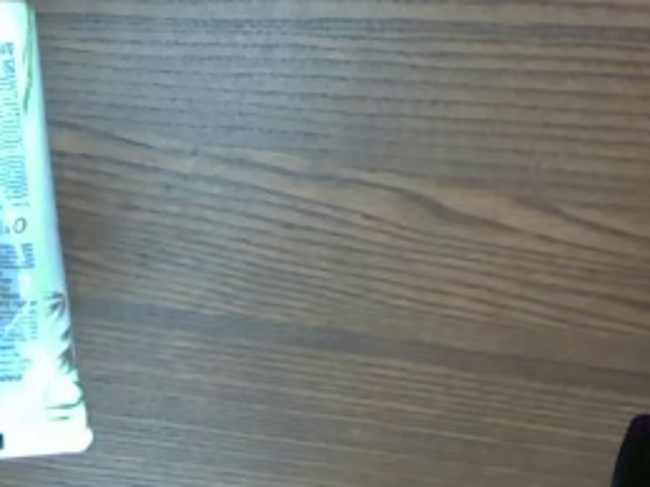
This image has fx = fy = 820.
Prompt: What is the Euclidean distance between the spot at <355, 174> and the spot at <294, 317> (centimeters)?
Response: That's roughly 6.9 centimeters.

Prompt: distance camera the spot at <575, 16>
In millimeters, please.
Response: 390 millimeters or so.

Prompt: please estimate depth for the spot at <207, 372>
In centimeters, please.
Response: That's 36.2 centimeters.

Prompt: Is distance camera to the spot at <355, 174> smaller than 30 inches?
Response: yes

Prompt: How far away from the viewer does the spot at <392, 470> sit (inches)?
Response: 15.7 inches from the camera.

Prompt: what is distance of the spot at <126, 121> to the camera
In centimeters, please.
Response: I'd say 33.0 centimeters.

